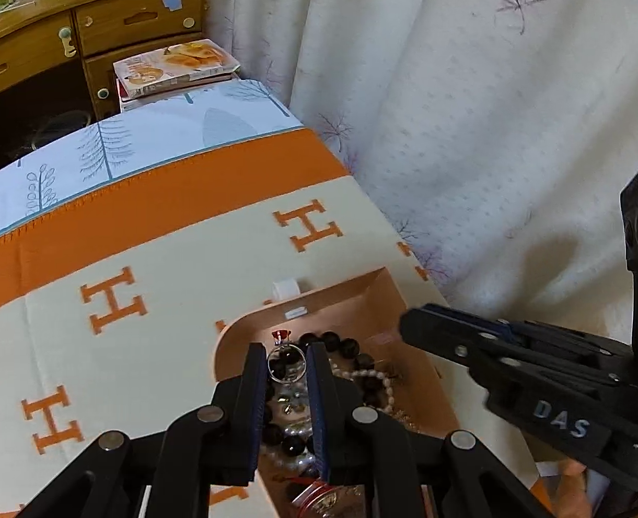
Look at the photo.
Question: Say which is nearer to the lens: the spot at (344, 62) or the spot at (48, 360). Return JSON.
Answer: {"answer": "spot at (48, 360)"}

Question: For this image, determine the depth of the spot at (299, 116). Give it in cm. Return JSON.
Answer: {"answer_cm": 52.6}

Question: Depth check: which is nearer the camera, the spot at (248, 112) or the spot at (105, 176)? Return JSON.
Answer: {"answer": "spot at (105, 176)"}

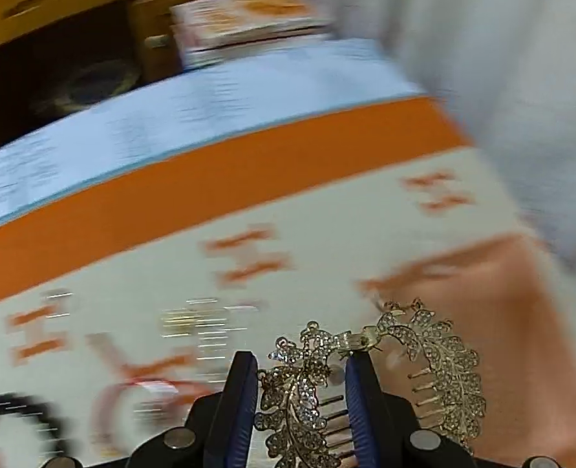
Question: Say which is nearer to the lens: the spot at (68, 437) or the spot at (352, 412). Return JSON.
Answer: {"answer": "spot at (352, 412)"}

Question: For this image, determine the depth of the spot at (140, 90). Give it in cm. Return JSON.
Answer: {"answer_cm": 39.0}

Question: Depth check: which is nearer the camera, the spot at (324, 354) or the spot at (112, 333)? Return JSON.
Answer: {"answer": "spot at (324, 354)"}

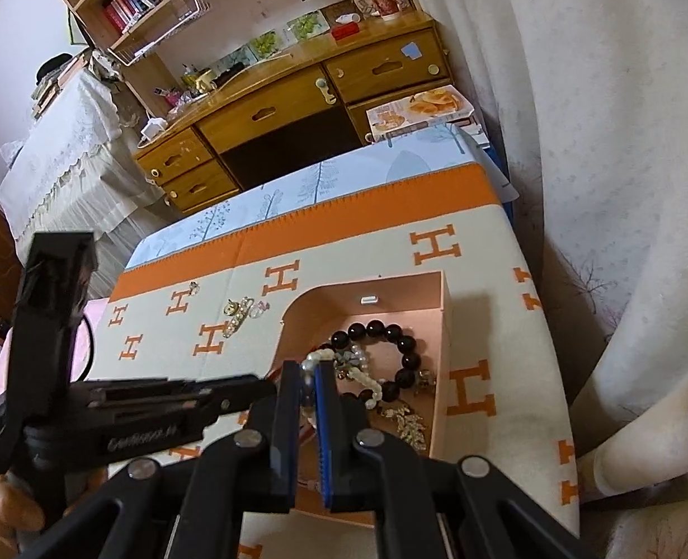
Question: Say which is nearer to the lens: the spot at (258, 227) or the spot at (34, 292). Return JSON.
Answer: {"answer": "spot at (34, 292)"}

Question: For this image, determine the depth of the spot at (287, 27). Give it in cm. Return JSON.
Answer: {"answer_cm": 117.4}

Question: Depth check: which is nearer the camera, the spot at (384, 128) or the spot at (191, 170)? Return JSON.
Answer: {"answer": "spot at (384, 128)"}

